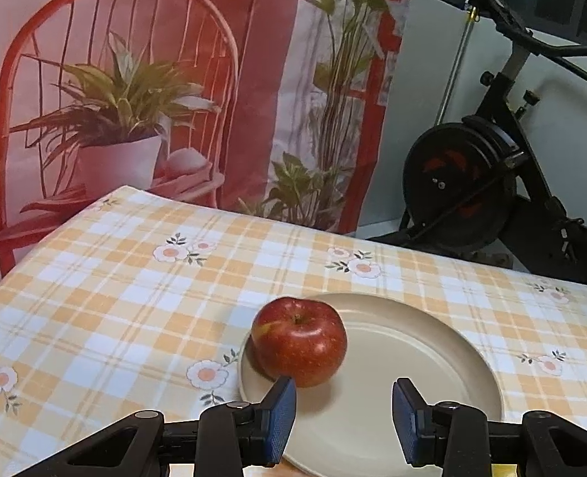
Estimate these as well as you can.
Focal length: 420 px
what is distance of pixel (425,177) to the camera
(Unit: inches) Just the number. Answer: 58.7
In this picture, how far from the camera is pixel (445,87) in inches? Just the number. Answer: 62.3
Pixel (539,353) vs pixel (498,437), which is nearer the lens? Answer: pixel (498,437)
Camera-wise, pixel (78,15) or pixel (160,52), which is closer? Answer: pixel (78,15)
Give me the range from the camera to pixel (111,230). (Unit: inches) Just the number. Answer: 18.1
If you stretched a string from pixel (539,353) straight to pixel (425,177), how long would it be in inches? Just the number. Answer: 47.6
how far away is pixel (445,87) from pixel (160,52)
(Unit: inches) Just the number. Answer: 53.6
